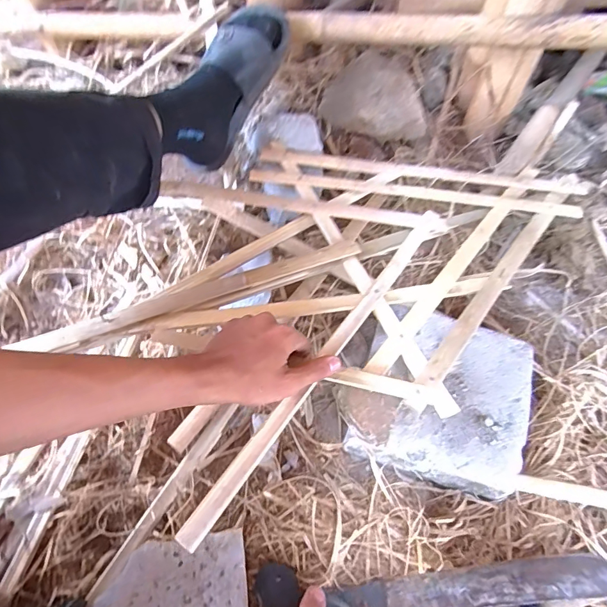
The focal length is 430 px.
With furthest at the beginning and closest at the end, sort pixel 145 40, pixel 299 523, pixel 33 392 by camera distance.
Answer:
1. pixel 145 40
2. pixel 299 523
3. pixel 33 392

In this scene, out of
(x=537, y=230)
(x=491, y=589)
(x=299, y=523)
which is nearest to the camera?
(x=491, y=589)

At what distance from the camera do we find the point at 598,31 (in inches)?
24.56

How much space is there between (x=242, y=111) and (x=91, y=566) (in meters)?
0.660

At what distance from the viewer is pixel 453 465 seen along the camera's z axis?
48.0 centimetres

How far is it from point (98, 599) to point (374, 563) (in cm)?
30.0

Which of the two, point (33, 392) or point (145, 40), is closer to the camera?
point (33, 392)

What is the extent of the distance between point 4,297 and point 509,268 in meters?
0.725

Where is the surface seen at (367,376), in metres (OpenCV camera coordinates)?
(0.068, 0.077, 0.452)

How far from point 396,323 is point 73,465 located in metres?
0.430

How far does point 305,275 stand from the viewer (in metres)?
0.554

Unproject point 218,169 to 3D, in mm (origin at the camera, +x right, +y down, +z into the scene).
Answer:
(-153, -241, 768)

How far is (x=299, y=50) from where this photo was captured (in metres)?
0.844

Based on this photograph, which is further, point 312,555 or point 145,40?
point 145,40

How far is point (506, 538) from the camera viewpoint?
48.9 cm

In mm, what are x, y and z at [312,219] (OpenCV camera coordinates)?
(13, -121, 614)

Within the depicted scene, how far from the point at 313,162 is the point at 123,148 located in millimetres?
287

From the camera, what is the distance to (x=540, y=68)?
3.200 feet

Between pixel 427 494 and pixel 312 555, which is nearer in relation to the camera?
pixel 312 555

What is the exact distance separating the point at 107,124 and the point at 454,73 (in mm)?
800

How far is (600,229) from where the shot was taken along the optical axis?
2.464 feet

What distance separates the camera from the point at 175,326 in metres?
0.495

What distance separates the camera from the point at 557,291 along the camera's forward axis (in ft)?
2.325
